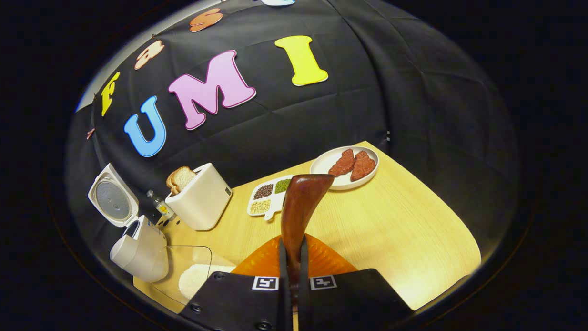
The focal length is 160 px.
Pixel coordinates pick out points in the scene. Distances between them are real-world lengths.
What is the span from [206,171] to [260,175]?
0.962ft

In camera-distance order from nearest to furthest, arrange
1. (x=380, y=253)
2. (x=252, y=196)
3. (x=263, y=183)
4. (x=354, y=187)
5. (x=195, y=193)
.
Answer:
1. (x=380, y=253)
2. (x=354, y=187)
3. (x=195, y=193)
4. (x=252, y=196)
5. (x=263, y=183)

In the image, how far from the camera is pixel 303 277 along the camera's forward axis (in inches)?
2.68

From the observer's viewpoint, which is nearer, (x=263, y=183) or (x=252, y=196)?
(x=252, y=196)

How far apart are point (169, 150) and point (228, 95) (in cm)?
43.4

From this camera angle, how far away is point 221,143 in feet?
2.000

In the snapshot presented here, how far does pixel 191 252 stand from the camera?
303 millimetres

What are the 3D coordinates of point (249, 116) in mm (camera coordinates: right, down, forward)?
(-180, -230, 578)

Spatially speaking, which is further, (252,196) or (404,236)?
(252,196)

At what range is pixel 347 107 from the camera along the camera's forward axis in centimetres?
61.5

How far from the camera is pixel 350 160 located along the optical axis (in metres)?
0.423

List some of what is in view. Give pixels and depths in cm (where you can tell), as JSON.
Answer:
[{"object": "small bottle", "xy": [158, 205]}, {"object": "cooker", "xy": [138, 250]}, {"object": "toaster", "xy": [200, 195], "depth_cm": 38.3}, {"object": "wooden spoon", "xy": [300, 202], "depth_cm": 9.9}, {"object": "clear container", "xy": [186, 274]}, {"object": "plate", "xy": [329, 160], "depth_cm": 47.7}]

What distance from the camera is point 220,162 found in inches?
25.38

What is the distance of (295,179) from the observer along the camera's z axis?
0.099m

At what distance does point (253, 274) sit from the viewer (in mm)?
69

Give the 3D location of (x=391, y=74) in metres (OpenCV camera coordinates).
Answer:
(0.462, -0.486, 0.477)

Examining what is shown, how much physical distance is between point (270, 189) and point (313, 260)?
1.261ft

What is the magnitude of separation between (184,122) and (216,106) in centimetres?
18.1
